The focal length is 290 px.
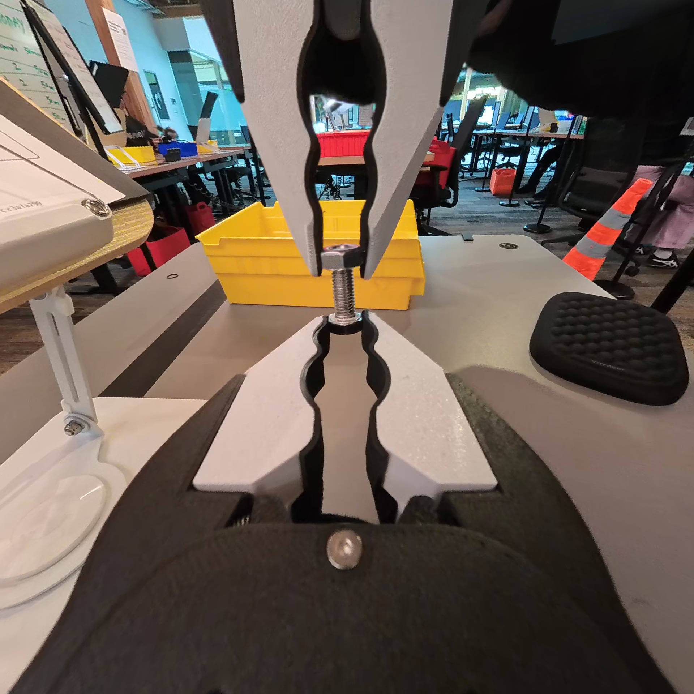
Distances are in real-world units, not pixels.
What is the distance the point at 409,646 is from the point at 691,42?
0.325 metres

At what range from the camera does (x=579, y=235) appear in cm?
240.7

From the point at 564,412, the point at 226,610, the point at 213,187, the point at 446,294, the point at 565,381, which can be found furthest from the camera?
the point at 213,187

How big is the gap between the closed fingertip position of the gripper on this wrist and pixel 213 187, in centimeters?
523.7

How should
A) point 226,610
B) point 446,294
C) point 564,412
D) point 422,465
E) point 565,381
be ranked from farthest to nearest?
point 446,294, point 565,381, point 564,412, point 422,465, point 226,610

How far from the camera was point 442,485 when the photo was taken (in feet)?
0.206

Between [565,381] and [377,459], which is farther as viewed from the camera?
[565,381]

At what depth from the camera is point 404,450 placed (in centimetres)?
7.0

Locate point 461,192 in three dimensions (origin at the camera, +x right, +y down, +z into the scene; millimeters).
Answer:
(1738, -2356, 4439)

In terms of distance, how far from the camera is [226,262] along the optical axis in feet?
1.270

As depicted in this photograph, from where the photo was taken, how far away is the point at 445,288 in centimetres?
45.5

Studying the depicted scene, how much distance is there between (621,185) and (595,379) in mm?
2321

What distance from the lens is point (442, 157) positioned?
1988 mm

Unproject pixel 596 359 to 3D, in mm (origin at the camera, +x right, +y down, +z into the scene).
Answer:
(241, 12, 281)

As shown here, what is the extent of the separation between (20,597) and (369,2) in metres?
0.314

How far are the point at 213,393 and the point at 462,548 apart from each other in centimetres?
28.6

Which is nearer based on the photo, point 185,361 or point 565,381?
point 565,381

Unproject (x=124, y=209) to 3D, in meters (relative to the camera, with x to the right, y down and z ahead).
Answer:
(-0.152, -0.094, 0.199)

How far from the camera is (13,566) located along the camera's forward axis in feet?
0.555

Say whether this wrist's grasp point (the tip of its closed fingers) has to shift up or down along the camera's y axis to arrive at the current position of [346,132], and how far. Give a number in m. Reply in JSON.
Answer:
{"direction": "up", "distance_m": 1.069}

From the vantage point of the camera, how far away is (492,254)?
1.831 ft

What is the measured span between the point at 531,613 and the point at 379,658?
2.3 centimetres

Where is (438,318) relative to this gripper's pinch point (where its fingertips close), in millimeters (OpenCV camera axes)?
(122, -23, 236)

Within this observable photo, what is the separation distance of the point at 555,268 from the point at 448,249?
18.6 centimetres

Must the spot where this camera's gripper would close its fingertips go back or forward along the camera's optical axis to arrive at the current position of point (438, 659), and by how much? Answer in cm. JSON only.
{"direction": "back", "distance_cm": 11.3}

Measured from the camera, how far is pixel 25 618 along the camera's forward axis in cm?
15.7
